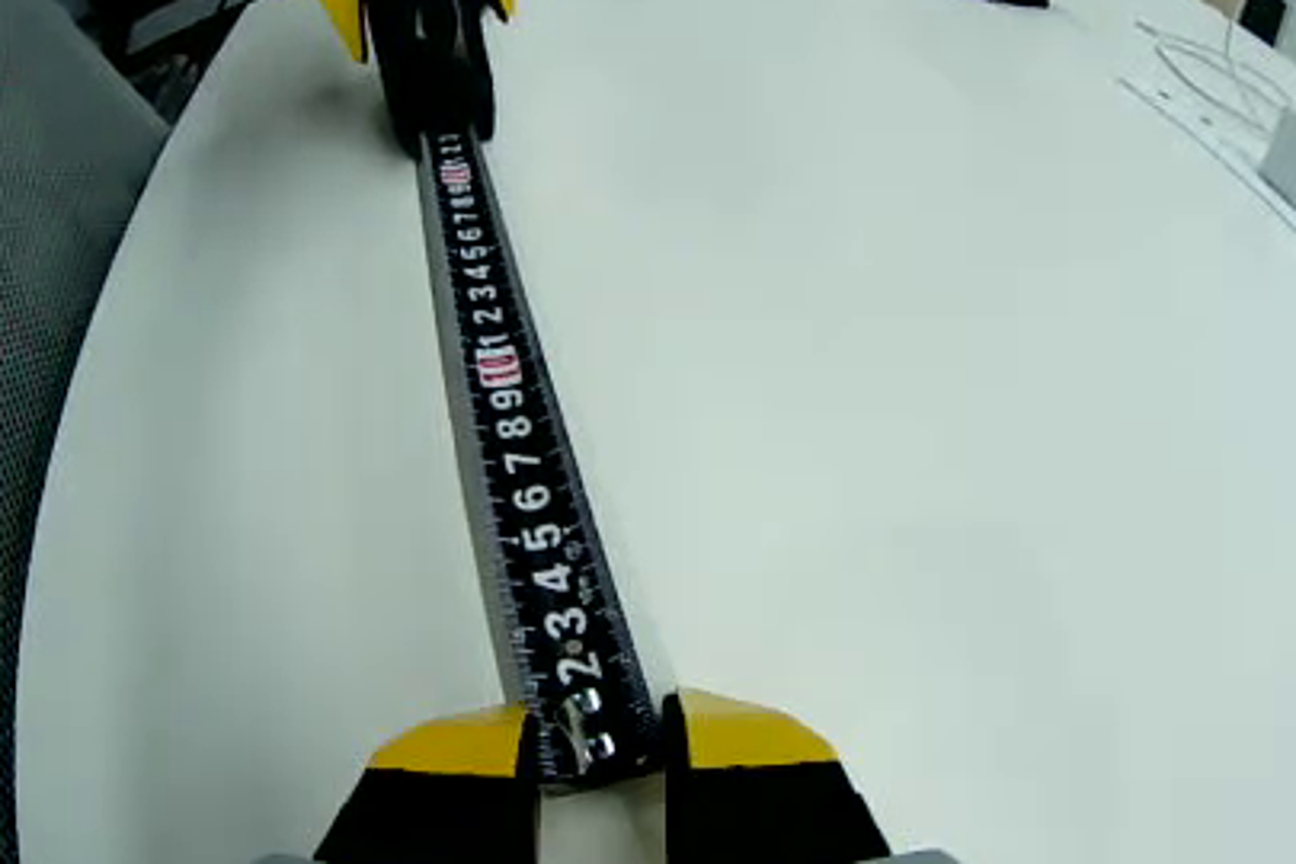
(1) How much is the width of the tape measure? (in millimeters) Return JSON.
Solution: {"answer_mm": 27}
(2) what is distance of the tape measure to the camera
(in millimeters) Return JSON.
Solution: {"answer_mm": 133}
